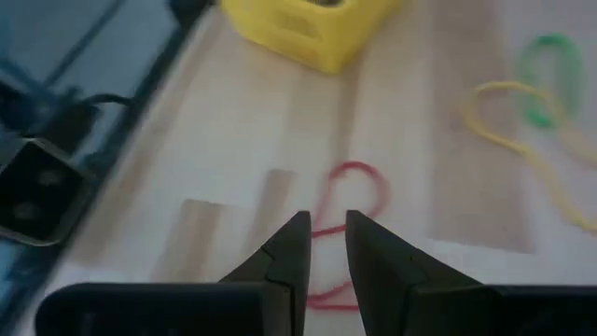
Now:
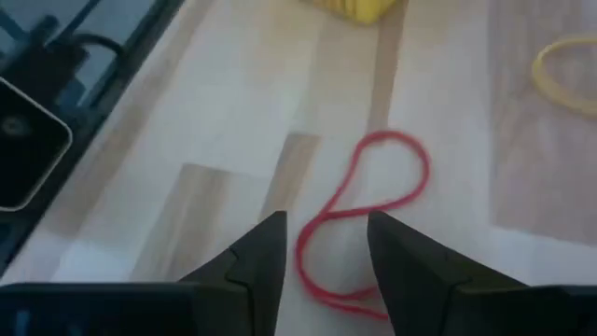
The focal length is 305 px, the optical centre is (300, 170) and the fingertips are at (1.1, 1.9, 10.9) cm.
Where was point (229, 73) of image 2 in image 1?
[219, 120]
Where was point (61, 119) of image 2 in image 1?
[82, 166]
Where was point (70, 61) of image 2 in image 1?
[87, 118]
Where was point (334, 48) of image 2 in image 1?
[304, 94]
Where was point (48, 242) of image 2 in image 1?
[73, 270]
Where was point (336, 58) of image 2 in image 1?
[306, 103]
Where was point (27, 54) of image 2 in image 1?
[57, 117]
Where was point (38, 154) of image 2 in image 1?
[66, 197]
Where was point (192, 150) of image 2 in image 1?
[191, 188]
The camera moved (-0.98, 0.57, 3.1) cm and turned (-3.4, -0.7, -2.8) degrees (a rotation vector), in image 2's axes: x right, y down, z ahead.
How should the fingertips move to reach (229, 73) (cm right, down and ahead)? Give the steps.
Same point in image 1: (219, 120)
Lens distortion: small
Corrected for the turn = (219, 120) rotated by (3.4, 0.7, 2.8) degrees = (225, 98)
Disparity in y = 98 - 73 = 25 px
Pixels from centre = 98 - 170 = -72 px
Depth = (focal length × move down - pixels from centre × move ahead) / disparity = (305 × 0.57 - (-72) × 3.1) / 25 = (173.85 - (-223.2)) / 25 = 397.05 / 25 = 15.9 cm
Right of the camera = (x - centre x) × depth / focal length = (229 - 300) × 15.9 / 305 = -3.7 cm
Down from the camera = (y - centre y) × depth / focal length = (73 - 170) × 15.9 / 305 = -5.1 cm
Offset = (right, down, depth) - fingertips = (-3.7, -5.1, 15.9) - (1.1, 1.9, 10.9) = (-4.8, -7.0, 5.0) cm
Between the fingers? no
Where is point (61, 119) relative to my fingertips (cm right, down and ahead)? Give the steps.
Same point in image 1: (82, 166)
Lens distortion: small
Corrected for the turn = (82, 166) rotated by (3.4, 0.7, 2.8) degrees = (88, 137)
Disparity in x = 88 - 61 = 27 px
Pixels from centre = 88 - 300 = -212 px
Depth = (focal length × move right - pixels from centre × move ahead) / disparity = (305 × (-0.98) - (-212) × 3.1) / 27 = (-298.9 - (-657.2)) / 27 = 358.3 / 27 = 13.3 cm
Right of the camera ≈ -10.6 cm
Down from the camera ≈ -2.2 cm
Offset = (right, down, depth) - fingertips = (-10.6, -2.2, 13.3) - (1.1, 1.9, 10.9) = (-11.7, -4.1, 2.4) cm
Between the fingers? no
